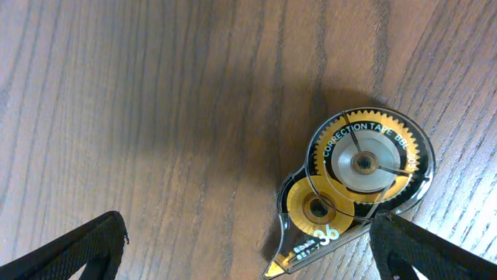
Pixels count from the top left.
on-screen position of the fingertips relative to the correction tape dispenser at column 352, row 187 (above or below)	Below.
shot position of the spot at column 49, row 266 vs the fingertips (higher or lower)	Lower.
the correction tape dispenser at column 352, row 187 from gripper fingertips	2in.
